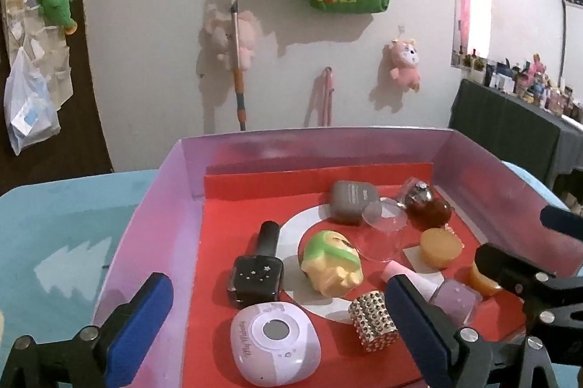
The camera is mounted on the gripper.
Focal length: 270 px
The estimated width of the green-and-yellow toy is 37 millimeters.
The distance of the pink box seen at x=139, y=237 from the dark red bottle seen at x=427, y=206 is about 238 millimeters.
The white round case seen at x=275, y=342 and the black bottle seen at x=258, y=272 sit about 57 millimeters from each other.
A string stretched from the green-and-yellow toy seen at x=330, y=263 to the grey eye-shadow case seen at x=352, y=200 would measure 94 millimeters.
